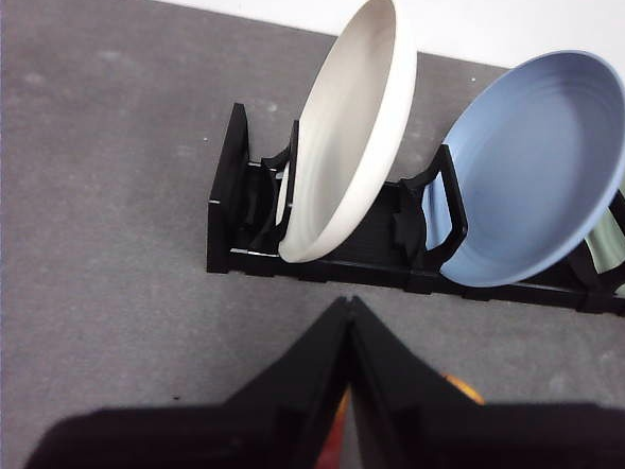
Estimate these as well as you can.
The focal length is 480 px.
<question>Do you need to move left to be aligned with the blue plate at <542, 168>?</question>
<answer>No</answer>
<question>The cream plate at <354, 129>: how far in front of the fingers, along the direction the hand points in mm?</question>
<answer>257</answer>
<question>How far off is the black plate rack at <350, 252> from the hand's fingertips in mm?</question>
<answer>295</answer>
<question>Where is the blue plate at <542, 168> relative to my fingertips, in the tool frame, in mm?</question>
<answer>154 right, 29 down and 268 forward</answer>
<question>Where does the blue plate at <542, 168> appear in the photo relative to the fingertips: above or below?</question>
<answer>Above</answer>
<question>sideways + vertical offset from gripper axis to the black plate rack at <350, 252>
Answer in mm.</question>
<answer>2 right and 105 down</answer>
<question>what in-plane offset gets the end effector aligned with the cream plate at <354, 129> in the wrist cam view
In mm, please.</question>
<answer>5 right and 4 up</answer>
